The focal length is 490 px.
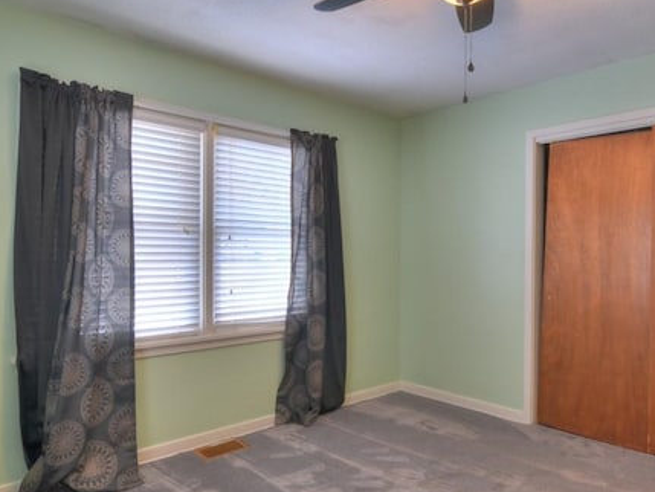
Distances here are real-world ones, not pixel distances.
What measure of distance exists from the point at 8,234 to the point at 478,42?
273cm

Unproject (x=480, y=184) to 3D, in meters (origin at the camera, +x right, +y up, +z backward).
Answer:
(1.21, 0.49, -3.85)

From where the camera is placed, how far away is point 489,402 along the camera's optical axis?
3739 mm

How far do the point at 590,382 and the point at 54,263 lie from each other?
337 centimetres

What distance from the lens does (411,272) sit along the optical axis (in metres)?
4.38

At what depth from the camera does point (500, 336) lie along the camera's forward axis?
369 centimetres

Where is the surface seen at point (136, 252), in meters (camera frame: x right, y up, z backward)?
(-1.11, -0.04, -2.88)

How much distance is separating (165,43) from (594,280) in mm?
3127

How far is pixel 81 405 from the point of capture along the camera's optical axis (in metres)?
2.54

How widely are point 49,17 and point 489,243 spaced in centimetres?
317

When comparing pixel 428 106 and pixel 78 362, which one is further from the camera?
pixel 428 106

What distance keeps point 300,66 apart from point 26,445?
2.67 meters

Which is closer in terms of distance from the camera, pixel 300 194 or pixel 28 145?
pixel 28 145

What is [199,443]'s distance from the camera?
10.2 feet

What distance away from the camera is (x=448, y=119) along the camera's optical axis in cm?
410

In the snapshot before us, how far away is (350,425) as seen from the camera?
11.5 feet

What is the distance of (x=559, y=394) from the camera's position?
342cm

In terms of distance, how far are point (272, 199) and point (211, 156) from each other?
55 centimetres

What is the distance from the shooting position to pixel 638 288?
10.0 ft

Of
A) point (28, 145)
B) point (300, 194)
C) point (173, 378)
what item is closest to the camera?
point (28, 145)

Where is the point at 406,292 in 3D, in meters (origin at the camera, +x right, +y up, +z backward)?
(0.73, -0.43, -4.43)

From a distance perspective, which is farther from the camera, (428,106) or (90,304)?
(428,106)

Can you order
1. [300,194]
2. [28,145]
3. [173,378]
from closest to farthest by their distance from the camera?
[28,145]
[173,378]
[300,194]
